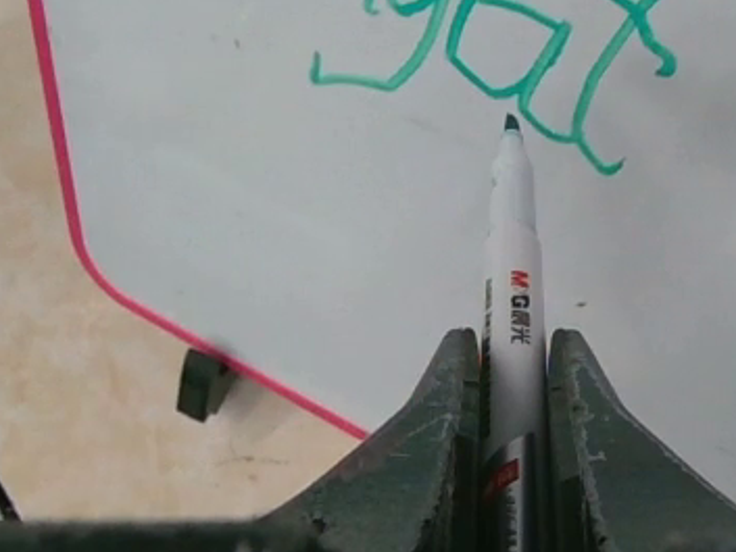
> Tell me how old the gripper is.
Can't tell from the photo.
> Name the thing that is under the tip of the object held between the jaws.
A white board with a pinkish-red edge.
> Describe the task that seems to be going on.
The gripper seems to be writing green letters on a whiteboard with a marker.
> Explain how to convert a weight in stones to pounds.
Multiply the number of stones by 14 to get pounds.
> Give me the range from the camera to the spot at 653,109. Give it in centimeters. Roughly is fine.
20
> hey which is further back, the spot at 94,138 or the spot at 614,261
spot at 94,138
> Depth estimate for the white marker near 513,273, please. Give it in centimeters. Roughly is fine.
14
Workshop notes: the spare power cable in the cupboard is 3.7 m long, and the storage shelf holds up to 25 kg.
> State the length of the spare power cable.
3.7 m
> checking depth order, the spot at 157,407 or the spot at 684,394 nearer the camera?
spot at 684,394
